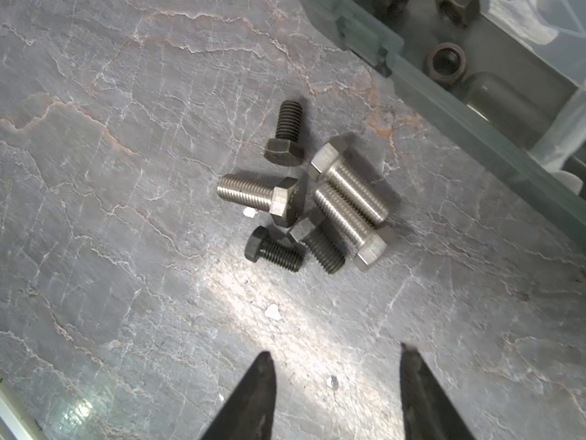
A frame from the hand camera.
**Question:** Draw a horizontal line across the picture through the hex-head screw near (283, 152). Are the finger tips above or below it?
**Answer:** In the picture, the finger tips are below the hex-head screw near (283, 152).

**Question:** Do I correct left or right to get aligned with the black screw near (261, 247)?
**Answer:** Left!

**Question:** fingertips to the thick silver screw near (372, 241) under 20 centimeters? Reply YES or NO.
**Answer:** YES.

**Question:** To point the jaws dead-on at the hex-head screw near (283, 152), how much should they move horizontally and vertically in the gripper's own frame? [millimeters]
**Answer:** Move the gripper 28 millimeters to the left and 30 millimeters up.

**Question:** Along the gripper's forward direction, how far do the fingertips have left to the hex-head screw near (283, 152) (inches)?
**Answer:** 4.0 inches ahead.

